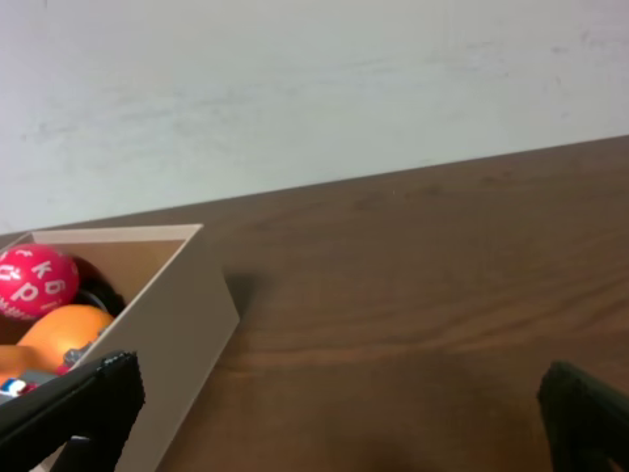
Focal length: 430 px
The z-distance from the camera to the point at x=469, y=171 is 56.7 centimetres.
The point at x=202, y=338 appears at a camera distance of 34.1 centimetres.
The distance between the lens and the point at x=131, y=307 is 26.6 centimetres.
Judging by eye, the point at x=169, y=133 is 59.5 centimetres from the camera.
Of the point at x=596, y=33 and the point at x=11, y=138, the one farther from the camera is the point at x=11, y=138.
The point at x=126, y=138 sits 60.3 centimetres from the camera.
